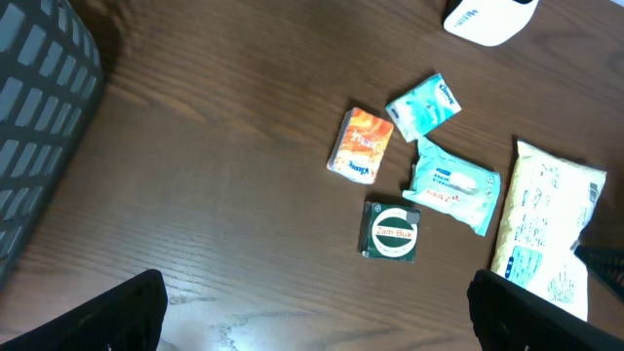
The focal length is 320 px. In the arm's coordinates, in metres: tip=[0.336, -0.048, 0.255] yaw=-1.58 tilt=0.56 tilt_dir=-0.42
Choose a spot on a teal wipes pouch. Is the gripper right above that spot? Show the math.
Teal wipes pouch: at (455, 186)
Where the gripper would land: (255, 218)
Offset right in the picture ≈ 0.228 m
Offset up in the picture ≈ 0.038 m
Picture right, in the arm's axes = (cos(yaw), sin(yaw)) = (cos(-1.58), sin(-1.58)) = (-0.009, -1.000)
Picture up, in the arm's axes = (-sin(yaw), cos(yaw)) = (1.000, -0.009)
Move = offset right × picture right + offset up × picture up = 0.228 × (-0.009, -1.000) + 0.038 × (1.000, -0.009) = (0.036, -0.228) m
Goal = tip + move = (0.336, -0.048) + (0.036, -0.228) = (0.372, -0.276) m
Distance to move = √(0.036² + (-0.228)²) = 0.231 m
Lined up (within 0.02 m)? 0.231 ≥ 0.02, so no
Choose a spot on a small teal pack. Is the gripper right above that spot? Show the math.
Small teal pack: at (421, 110)
Where the gripper would land: (255, 218)
Offset right in the picture ≈ 0.185 m
Offset up in the picture ≈ 0.126 m
Picture right, in the arm's axes = (cos(yaw), sin(yaw)) = (cos(-1.58), sin(-1.58)) = (-0.009, -1.000)
Picture up, in the arm's axes = (-sin(yaw), cos(yaw)) = (1.000, -0.009)
Move = offset right × picture right + offset up × picture up = 0.185 × (-0.009, -1.000) + 0.126 × (1.000, -0.009) = (0.124, -0.186) m
Goal = tip + move = (0.336, -0.048) + (0.124, -0.186) = (0.460, -0.234) m
Distance to move = √(0.124² + (-0.186)²) = 0.224 m
Lined up (within 0.02 m)? 0.224 ≥ 0.02, so no
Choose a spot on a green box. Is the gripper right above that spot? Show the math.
Green box: at (391, 220)
Where the gripper would land: (255, 218)
Offset right in the picture ≈ 0.150 m
Offset up in the picture ≈ -0.002 m
Picture right, in the arm's axes = (cos(yaw), sin(yaw)) = (cos(-1.58), sin(-1.58)) = (-0.009, -1.000)
Picture up, in the arm's axes = (-sin(yaw), cos(yaw)) = (1.000, -0.009)
Move = offset right × picture right + offset up × picture up = 0.150 × (-0.009, -1.000) + (-0.002) × (1.000, -0.009) = (-0.003, -0.150) m
Goal = tip + move = (0.336, -0.048) + (-0.003, -0.150) = (0.333, -0.198) m
Distance to move = √((-0.003)² + (-0.150)²) = 0.150 m
Lined up (within 0.02 m)? 0.150 ≥ 0.02, so no
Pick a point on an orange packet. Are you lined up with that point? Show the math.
Orange packet: at (365, 133)
Where the gripper would land: (255, 218)
Offset right in the picture ≈ 0.116 m
Offset up in the picture ≈ 0.096 m
Picture right, in the arm's axes = (cos(yaw), sin(yaw)) = (cos(-1.58), sin(-1.58)) = (-0.009, -1.000)
Picture up, in the arm's axes = (-sin(yaw), cos(yaw)) = (1.000, -0.009)
Move = offset right × picture right + offset up × picture up = 0.116 × (-0.009, -1.000) + 0.096 × (1.000, -0.009) = (0.095, -0.117) m
Goal = tip + move = (0.336, -0.048) + (0.095, -0.117) = (0.431, -0.165) m
Distance to move = √(0.095² + (-0.117)²) = 0.151 m
Lined up (within 0.02 m)? 0.151 ≥ 0.02, so no
